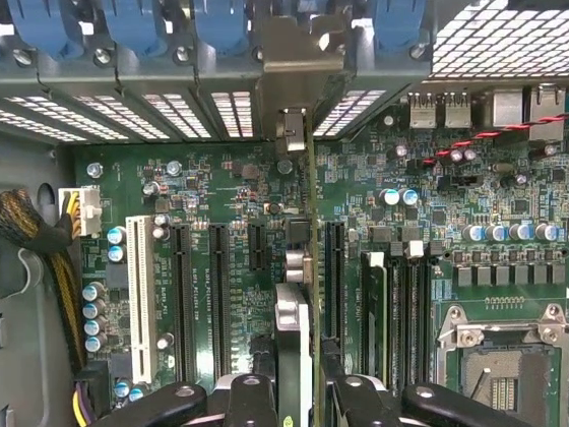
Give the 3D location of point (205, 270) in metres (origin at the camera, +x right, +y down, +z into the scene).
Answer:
(-0.042, 0.031, 0.212)

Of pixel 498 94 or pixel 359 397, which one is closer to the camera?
pixel 359 397

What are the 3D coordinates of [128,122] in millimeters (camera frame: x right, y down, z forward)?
(-61, -36, 156)

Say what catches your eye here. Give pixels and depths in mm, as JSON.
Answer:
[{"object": "blue latches", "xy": [222, 19], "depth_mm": 90}, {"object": "motherboard", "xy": [232, 191], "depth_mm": 212}, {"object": "gpu", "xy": [292, 324], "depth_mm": 139}, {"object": "processor socket", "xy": [500, 368], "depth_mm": 221}]

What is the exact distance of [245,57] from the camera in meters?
0.10

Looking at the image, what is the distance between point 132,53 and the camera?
10.1cm

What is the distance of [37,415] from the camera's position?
17.4cm

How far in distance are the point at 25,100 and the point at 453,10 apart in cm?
12.7

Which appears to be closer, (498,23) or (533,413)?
(498,23)

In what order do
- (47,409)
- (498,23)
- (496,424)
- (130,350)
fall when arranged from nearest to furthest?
(496,424)
(498,23)
(47,409)
(130,350)

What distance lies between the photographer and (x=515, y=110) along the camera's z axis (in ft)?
0.63

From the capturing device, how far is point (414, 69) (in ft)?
0.35

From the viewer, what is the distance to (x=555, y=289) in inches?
8.81

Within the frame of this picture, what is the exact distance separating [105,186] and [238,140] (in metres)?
0.07

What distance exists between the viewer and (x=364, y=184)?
0.708 feet

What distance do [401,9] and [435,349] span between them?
18.5 cm

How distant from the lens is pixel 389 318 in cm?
21.5
